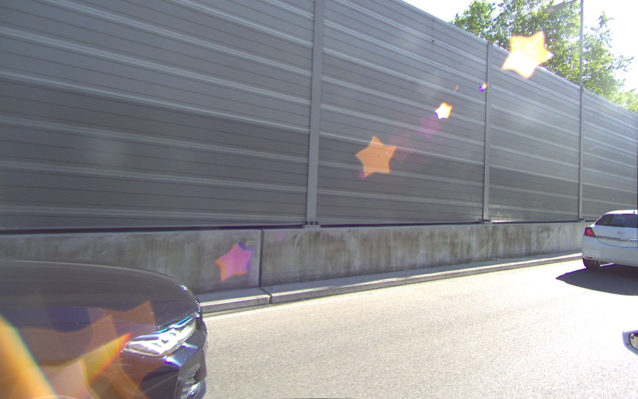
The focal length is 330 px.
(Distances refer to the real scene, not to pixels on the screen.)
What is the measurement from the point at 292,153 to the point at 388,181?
86.5 inches

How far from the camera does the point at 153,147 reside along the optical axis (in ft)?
15.0

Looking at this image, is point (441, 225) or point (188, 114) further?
point (441, 225)

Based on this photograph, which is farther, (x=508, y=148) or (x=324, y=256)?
(x=508, y=148)

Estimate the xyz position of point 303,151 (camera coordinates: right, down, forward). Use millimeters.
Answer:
(-312, -852, 5730)

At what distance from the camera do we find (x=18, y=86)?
384 cm

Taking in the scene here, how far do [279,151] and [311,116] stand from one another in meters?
0.88

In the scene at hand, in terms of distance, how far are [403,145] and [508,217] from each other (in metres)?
4.18

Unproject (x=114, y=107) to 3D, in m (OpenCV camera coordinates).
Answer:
(-2.75, -1.20, 4.34)

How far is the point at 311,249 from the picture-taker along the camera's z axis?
5.61 m

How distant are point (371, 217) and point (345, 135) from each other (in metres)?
1.64

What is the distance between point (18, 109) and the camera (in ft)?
12.6

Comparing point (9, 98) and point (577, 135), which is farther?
point (577, 135)

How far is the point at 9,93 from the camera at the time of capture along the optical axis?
3.79m

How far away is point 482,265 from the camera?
23.8 feet

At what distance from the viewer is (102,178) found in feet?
14.0

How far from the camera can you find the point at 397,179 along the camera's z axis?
686 centimetres

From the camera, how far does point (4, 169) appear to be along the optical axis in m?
3.80

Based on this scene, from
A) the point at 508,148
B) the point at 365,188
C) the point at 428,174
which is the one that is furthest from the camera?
the point at 508,148

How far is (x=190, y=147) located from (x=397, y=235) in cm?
419

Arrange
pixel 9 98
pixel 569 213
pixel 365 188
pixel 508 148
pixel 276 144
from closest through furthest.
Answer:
pixel 9 98
pixel 276 144
pixel 365 188
pixel 508 148
pixel 569 213

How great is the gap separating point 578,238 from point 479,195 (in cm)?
220

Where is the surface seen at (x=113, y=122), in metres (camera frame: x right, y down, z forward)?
(-2.75, -1.01, 4.33)
